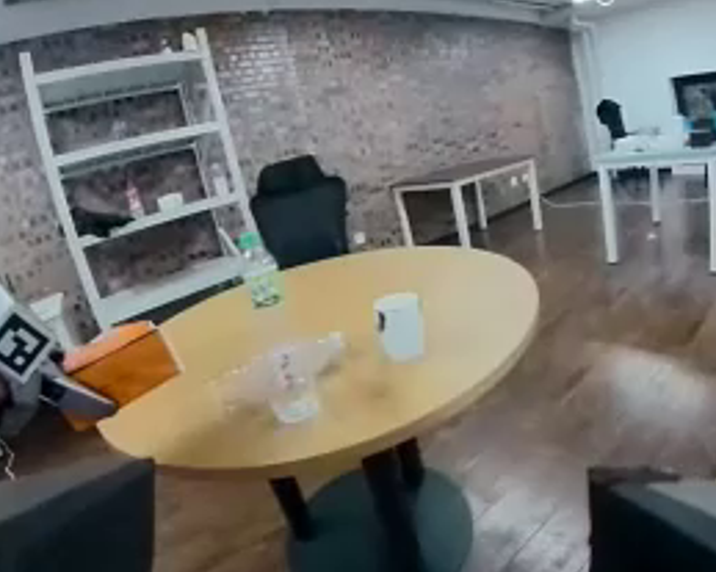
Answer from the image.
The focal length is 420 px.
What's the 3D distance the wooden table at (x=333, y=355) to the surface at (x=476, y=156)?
4.13 m
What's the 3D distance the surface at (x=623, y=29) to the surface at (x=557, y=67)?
1.06 m
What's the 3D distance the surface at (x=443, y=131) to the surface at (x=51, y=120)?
3.37 m
